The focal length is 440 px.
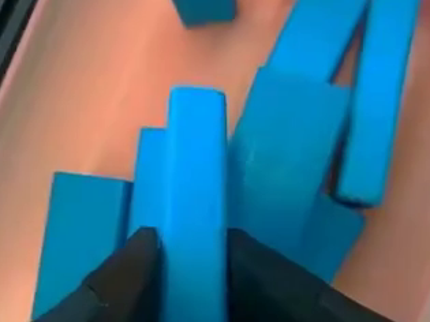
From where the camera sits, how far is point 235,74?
18.7 cm

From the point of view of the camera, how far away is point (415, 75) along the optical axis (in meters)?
0.179

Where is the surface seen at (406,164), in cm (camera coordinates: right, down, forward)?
(7.0, 0.1, 17.5)

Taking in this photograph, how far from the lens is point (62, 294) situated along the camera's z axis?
0.152m

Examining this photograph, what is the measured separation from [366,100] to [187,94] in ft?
0.229

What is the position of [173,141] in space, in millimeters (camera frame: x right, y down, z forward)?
(-10, -5, 106)

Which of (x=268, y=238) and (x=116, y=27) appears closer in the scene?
(x=268, y=238)

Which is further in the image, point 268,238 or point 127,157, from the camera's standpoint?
point 127,157

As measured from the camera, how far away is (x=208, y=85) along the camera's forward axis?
7.37 inches

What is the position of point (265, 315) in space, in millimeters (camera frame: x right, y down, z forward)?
(8, 26, 75)

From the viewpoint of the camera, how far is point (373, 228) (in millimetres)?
173

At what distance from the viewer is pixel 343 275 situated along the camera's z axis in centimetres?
17.1

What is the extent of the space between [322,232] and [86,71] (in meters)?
0.119

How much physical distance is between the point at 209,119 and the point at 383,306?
0.106 meters

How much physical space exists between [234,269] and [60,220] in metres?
0.090

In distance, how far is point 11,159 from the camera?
18.6 cm

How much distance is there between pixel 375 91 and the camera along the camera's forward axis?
15.4 cm

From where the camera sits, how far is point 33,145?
18.9 cm

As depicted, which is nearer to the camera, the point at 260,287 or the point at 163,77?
the point at 260,287

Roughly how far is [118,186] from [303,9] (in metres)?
0.092

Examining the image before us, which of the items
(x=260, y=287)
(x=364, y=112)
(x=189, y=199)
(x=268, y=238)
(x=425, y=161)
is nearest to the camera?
(x=260, y=287)

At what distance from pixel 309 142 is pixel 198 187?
4.8 centimetres

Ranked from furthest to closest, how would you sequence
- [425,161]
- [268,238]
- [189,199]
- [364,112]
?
[425,161], [364,112], [268,238], [189,199]
